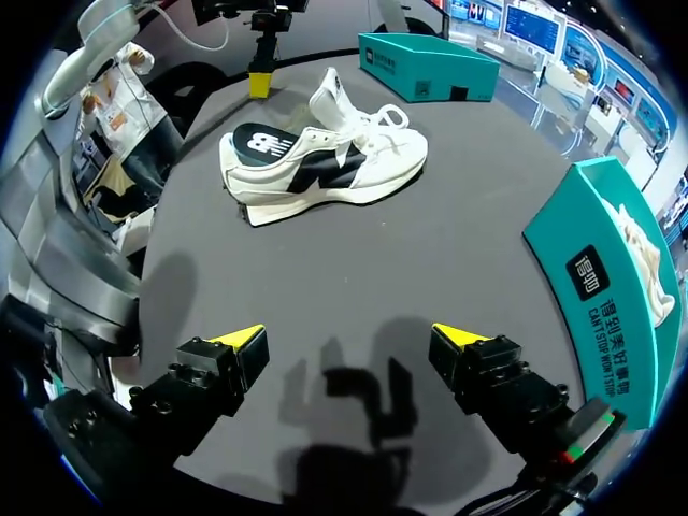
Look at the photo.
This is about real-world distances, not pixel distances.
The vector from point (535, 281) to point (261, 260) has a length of 14 inches.
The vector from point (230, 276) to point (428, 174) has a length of 13 inches.
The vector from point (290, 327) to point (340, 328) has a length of 2 inches.
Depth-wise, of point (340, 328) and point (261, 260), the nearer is point (340, 328).
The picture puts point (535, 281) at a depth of 9 inches.
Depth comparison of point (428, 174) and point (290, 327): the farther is point (428, 174).
